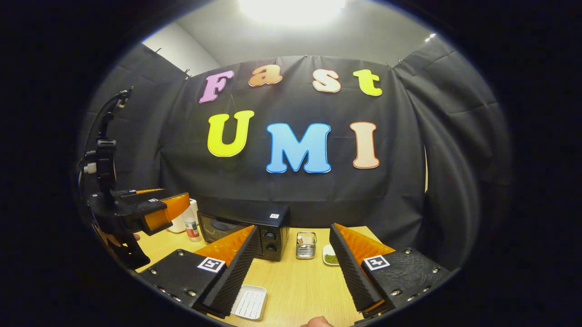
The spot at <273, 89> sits 0.797 m from the camera.
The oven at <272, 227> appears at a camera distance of 0.395 m.
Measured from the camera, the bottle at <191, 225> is 0.439 m away.
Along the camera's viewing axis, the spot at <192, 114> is 0.821 m out.
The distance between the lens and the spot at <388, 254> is 0.063 m.
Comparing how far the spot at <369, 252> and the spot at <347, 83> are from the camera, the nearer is the spot at <369, 252>.
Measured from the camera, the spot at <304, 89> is 0.772 m away.
